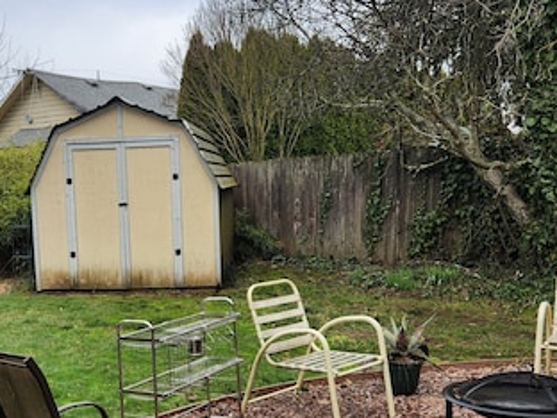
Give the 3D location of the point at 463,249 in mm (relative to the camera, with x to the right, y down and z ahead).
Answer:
(2390, 554, 10030)

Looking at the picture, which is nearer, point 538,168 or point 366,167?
point 538,168

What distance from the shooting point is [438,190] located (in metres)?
10.3

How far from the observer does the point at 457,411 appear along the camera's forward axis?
4.39 metres

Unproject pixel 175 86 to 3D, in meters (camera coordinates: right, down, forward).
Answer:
(-2.60, -3.05, 18.35)

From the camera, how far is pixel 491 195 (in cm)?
966

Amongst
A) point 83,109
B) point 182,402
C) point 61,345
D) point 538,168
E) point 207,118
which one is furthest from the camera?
point 83,109

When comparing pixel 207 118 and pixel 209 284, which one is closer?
pixel 209 284

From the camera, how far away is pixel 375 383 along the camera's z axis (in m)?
5.12

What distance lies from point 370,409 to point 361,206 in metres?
6.65

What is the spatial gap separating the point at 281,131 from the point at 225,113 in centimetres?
129

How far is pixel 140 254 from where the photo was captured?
937 centimetres

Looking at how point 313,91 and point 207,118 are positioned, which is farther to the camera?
point 207,118

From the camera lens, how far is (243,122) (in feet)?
50.1

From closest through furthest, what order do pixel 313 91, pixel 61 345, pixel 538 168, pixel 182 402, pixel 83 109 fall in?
1. pixel 182 402
2. pixel 61 345
3. pixel 538 168
4. pixel 313 91
5. pixel 83 109

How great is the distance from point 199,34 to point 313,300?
8.93 meters

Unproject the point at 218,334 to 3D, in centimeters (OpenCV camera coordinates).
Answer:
(-54, 113, 646)

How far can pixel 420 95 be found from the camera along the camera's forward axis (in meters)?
8.92

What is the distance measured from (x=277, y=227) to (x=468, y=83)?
3842 mm

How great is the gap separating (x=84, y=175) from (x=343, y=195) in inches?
155

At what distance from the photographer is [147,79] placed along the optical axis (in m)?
25.6

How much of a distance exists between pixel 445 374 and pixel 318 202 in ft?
20.3

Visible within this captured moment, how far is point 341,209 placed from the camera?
36.6ft
